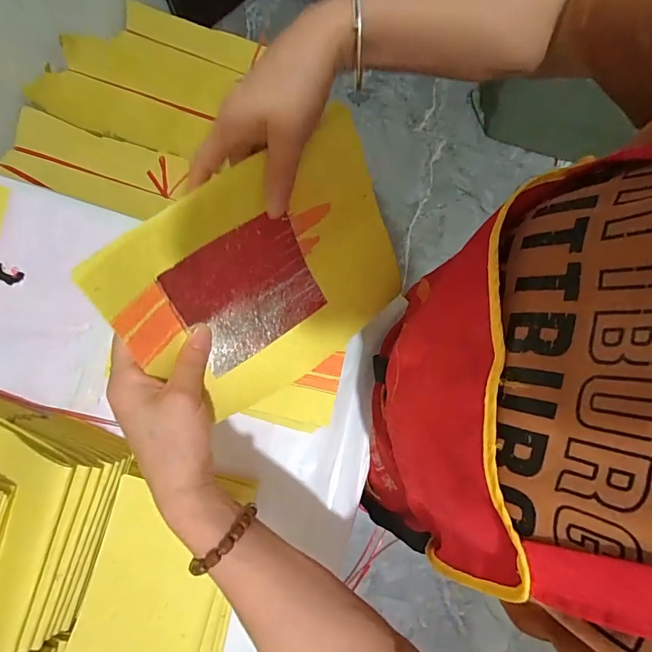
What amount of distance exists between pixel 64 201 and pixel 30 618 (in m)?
0.428

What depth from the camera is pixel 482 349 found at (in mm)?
230

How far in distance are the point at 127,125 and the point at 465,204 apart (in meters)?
1.082

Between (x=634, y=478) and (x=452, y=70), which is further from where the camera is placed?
(x=452, y=70)

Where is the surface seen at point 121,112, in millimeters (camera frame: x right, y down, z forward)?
(-501, -522, 1055)

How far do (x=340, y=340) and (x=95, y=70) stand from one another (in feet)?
3.704

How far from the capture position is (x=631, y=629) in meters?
0.150

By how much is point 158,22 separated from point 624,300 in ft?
4.880

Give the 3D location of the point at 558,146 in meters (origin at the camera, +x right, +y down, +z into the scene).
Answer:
(0.800, -0.618, 1.498)

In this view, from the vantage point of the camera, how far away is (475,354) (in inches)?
9.29

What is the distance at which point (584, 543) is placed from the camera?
165 millimetres

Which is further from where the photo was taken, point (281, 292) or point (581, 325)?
point (281, 292)

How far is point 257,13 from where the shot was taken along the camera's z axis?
1.650 metres

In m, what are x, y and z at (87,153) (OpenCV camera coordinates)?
(-0.572, -0.413, 1.035)

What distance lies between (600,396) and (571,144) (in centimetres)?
161.5

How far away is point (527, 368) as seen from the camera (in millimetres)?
203

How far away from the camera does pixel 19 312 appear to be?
1.590 feet

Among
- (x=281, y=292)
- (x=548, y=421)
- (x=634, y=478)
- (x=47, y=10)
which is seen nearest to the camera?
(x=634, y=478)

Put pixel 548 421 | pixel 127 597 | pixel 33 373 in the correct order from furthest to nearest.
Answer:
1. pixel 33 373
2. pixel 127 597
3. pixel 548 421

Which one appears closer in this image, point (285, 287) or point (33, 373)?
point (285, 287)

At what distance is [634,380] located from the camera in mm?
166

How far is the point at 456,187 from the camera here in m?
1.540

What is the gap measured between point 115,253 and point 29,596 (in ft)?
1.086
